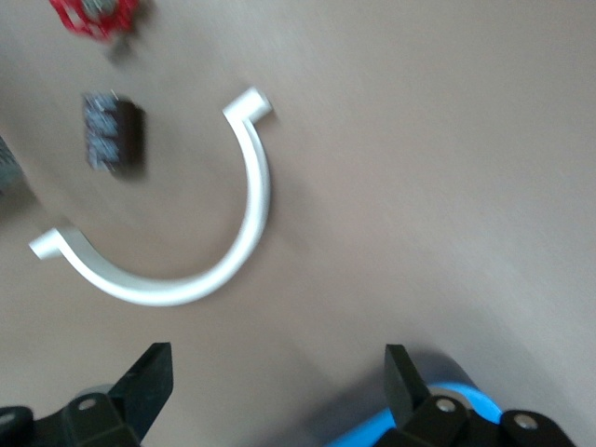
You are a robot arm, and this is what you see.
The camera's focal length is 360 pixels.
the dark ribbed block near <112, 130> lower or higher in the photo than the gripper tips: Higher
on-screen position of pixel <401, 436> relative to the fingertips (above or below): Below
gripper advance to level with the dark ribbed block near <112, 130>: 7.6cm
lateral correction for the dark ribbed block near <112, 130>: Left
